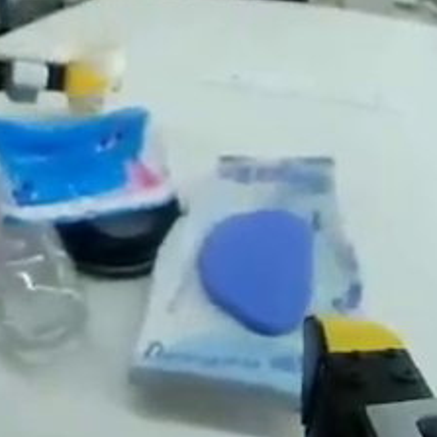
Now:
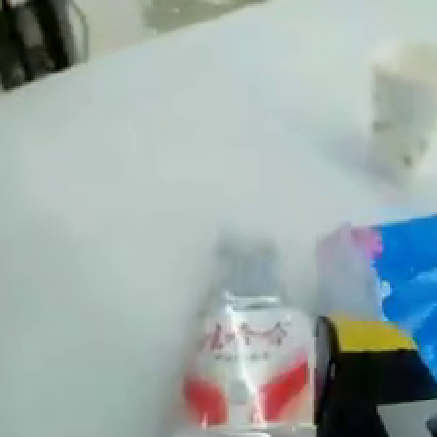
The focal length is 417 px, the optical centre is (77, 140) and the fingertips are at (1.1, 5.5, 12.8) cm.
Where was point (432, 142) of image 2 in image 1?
[106, 97]
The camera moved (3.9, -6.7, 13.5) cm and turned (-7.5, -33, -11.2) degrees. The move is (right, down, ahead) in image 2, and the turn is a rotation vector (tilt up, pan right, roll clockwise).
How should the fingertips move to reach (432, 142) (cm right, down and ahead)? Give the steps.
Same point in image 1: (106, 97)
Lens distortion: significant, but it mostly cancels in the depth
Without the rotation = (106, 97) rotated by (7.5, 33, 11.2) degrees = (412, 58)
Shift in y = 58 - 142 = -84 px
Pixels from centre = 58 - 140 = -82 px
Depth = (focal length × move down - pixels from centre × move ahead) / shift = (417 × (-6.7) - (-82) × 13.5) / (-84) = (-2793.9 - (-1107)) / (-84) = -1686.9 / (-84) = 20.1 cm
Right of the camera ≈ 23.4 cm
Down from the camera ≈ 0.1 cm
From the fingertips = (right, down, depth) - fingertips = (23.4, 0.1, 20.1) - (1.1, 5.5, 12.8) = (22.3, -5.4, 7.3) cm
If I closed now, would that point be between the fingertips? no
